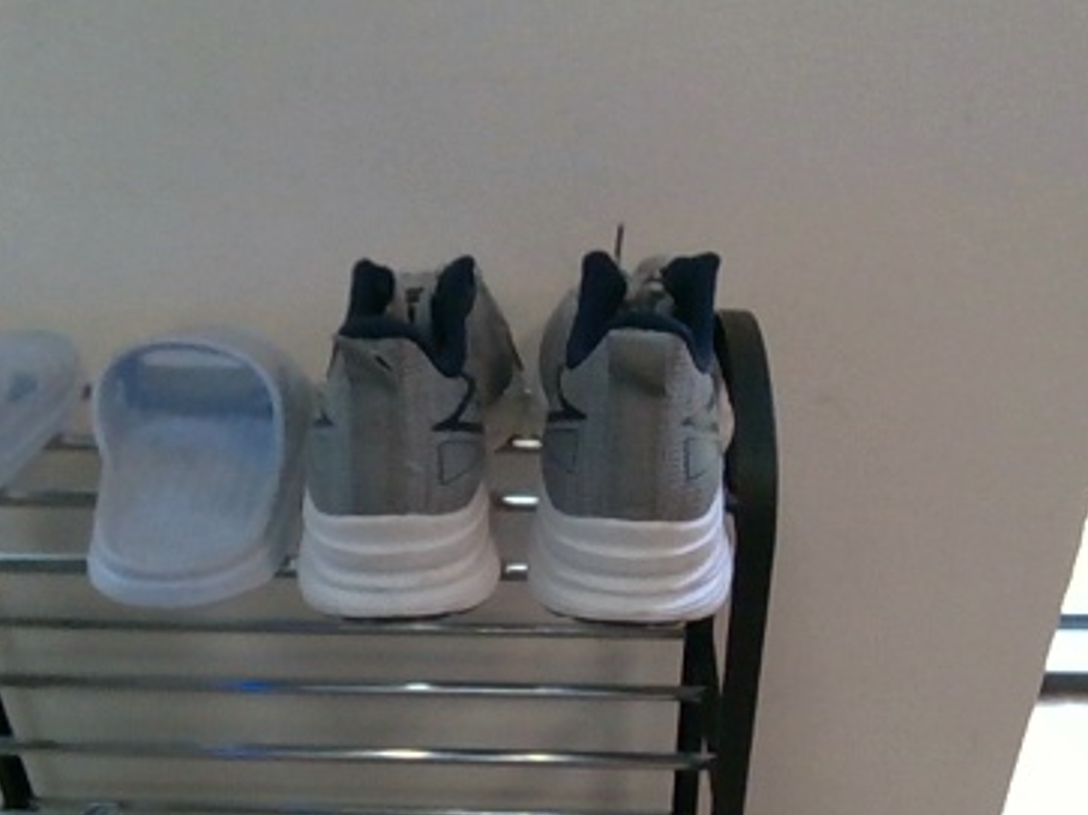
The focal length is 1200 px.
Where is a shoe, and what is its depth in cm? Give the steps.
Position in the image: (627, 537)
Edge pixels: (544, 437), (726, 437)
Size in pixels = 726 − 544 = 182 px
True size ≈ 6.7 cm
Distance from the camera = focal length × true size ÷ size in pixels = 1200 × 6.7 ÷ 182 = 44.2 cm
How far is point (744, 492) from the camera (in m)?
0.431
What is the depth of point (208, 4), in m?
0.510
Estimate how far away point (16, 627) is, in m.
0.729
